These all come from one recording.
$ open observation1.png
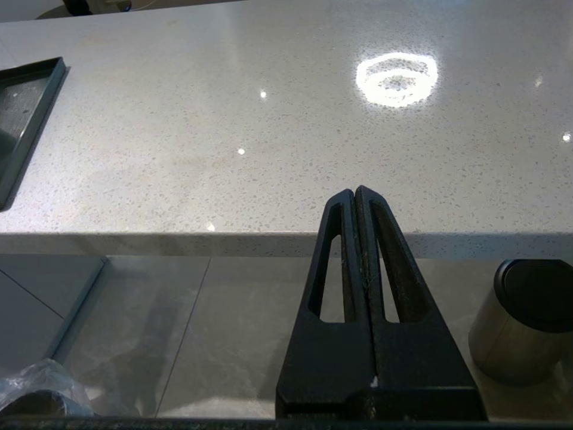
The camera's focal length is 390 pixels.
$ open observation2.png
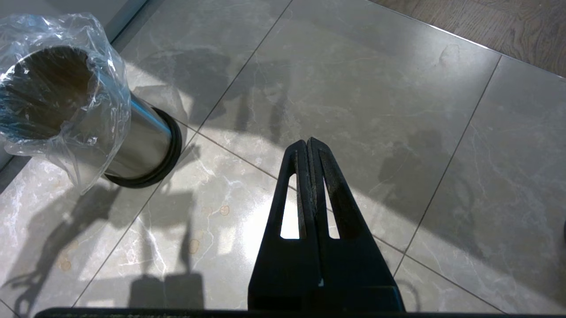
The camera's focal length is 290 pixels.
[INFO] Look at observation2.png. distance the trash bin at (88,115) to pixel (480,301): 82.5 cm.
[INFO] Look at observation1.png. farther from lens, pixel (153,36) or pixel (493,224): Pixel (153,36).
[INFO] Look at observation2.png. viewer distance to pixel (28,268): 68.9 cm.
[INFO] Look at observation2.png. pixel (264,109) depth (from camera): 75.0 cm.
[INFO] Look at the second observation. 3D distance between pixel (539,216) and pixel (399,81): 43.6 cm.
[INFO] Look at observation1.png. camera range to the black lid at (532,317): 74.3 cm.
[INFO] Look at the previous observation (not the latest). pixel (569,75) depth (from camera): 42.1 cm.
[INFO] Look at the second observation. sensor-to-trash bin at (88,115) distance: 46.4 cm.
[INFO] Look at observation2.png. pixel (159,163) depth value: 70.2 cm.
